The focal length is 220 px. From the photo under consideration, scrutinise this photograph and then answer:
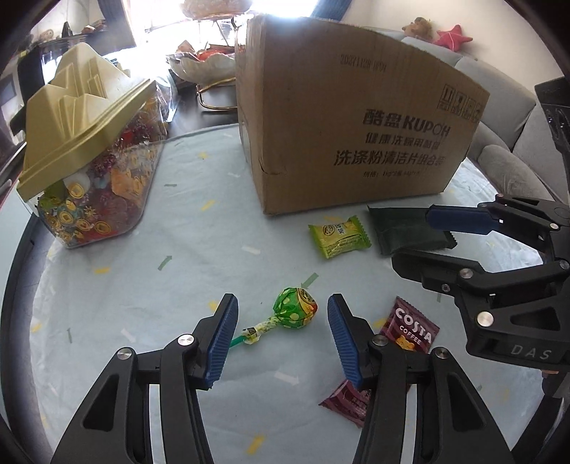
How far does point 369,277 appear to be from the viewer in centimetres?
15.4

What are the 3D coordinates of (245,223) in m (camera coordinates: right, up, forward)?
(-0.031, 0.016, 0.180)

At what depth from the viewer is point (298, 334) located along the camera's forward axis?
0.129 metres

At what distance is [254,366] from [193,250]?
0.097 m

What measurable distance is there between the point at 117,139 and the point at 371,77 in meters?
0.199

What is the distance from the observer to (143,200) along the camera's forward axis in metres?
0.184

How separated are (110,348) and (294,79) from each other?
0.210m

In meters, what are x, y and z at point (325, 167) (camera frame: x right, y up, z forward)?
(0.032, 0.054, 0.151)

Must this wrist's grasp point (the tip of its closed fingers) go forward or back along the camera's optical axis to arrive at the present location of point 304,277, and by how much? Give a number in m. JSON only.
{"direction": "forward", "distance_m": 0.022}

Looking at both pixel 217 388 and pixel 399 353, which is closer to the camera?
pixel 399 353

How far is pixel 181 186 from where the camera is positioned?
0.676 feet

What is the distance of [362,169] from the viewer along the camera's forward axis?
160 mm

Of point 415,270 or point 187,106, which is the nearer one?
point 415,270

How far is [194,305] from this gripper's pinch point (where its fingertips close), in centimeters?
6.0

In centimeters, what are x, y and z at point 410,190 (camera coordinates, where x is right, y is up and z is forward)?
(13.5, 5.5, 19.9)

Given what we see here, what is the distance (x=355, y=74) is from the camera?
94 millimetres

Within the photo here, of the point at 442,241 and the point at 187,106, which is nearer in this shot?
the point at 442,241

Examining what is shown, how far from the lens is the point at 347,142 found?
0.135 metres

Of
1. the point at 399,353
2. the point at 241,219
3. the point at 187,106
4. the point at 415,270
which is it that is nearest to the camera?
the point at 399,353

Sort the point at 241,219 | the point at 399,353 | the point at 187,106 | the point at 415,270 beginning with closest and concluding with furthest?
1. the point at 399,353
2. the point at 415,270
3. the point at 241,219
4. the point at 187,106

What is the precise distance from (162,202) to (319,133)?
0.159m

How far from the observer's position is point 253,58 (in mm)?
93

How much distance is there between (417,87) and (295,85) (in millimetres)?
90

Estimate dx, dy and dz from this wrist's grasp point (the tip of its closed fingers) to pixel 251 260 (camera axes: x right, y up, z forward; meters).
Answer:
(-0.022, 0.022, 0.029)

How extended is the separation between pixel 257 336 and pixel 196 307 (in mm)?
47

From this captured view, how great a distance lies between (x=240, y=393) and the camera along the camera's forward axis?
0.105 metres

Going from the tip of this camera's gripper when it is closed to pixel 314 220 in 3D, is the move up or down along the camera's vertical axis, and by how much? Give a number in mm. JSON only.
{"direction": "up", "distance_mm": 53}
